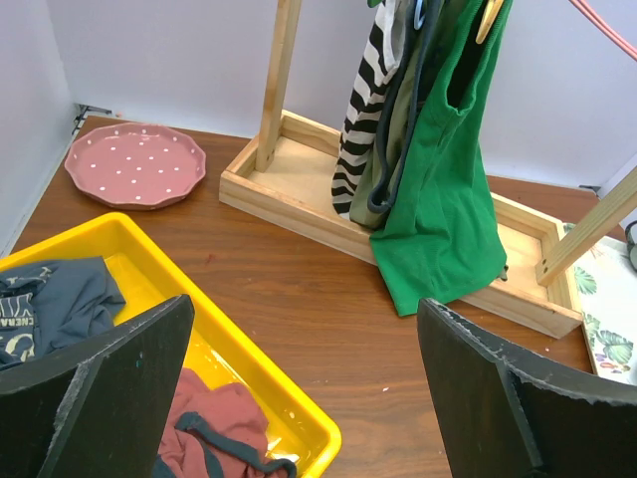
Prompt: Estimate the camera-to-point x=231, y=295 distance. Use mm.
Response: 501 millimetres

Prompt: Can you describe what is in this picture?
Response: Your two dark gripper fingers are above a brown wooden surface with a yellow bin of clothes, a pink dotted plate, and a wooden rack where several garments hang.

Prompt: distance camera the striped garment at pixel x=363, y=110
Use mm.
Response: 462 millimetres

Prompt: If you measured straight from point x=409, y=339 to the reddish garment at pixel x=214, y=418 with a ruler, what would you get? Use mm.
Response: 274 millimetres

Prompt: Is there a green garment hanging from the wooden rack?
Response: Yes, a green garment is hanging from the rack.

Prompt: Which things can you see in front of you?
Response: I can see a yellow bin holding dark and reddish garments, a pink dotted plate, a wooden clothes rack with hanging garments, and a white item with a green leaf print.

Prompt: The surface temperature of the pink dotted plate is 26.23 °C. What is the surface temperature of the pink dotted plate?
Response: The surface temperature of the pink dotted plate is 26.23 °C.

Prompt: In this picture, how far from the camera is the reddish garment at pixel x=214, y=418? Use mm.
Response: 362 millimetres

